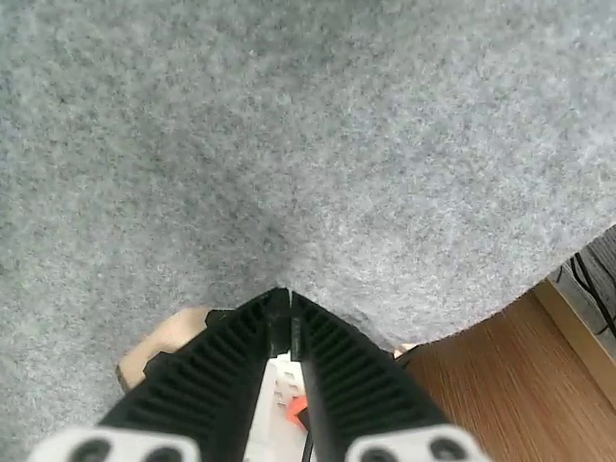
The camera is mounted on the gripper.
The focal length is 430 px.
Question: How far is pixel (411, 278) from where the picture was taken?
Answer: Around 20.3 centimeters.

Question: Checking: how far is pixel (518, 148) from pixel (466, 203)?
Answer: approx 3.0 centimeters

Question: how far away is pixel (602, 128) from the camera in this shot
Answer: 17.7 centimeters.

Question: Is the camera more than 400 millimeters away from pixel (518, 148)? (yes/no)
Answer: No

